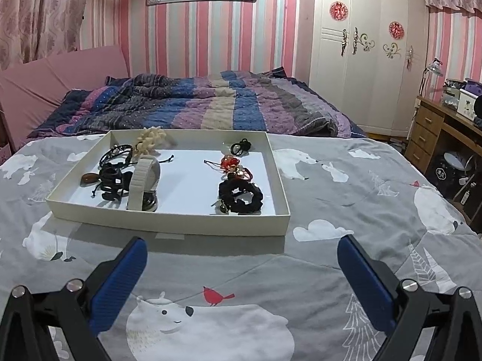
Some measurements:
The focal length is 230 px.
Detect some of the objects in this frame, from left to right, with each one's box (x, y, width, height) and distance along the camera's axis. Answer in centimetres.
- striped quilt: [29, 71, 324, 67], 153.6 cm
- white shallow box: [47, 130, 243, 106], 33.7 cm
- black hair tie: [219, 174, 44, 40], 31.0 cm
- black hair tie: [230, 138, 22, 18], 43.7 cm

